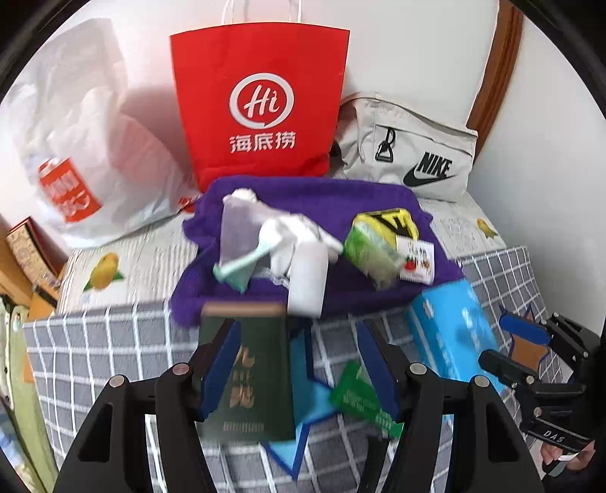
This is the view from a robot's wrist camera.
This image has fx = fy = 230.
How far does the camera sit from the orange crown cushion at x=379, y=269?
not in the image

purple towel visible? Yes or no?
yes

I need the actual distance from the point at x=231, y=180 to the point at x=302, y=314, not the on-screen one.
approximately 240mm

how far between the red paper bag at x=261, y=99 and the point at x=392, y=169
approximately 244mm

